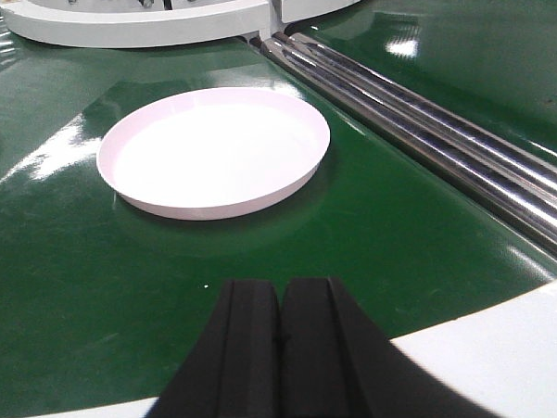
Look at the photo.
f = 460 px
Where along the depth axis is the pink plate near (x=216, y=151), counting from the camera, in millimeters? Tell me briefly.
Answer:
388 mm.
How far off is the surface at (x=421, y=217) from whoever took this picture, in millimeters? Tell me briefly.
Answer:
Maybe 323 mm.
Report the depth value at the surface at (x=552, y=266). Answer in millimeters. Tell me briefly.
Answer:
Looks like 279 mm.
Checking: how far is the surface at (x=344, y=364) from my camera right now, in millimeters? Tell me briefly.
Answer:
Somewhere near 83 mm.
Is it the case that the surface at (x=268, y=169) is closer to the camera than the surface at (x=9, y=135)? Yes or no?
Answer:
Yes.
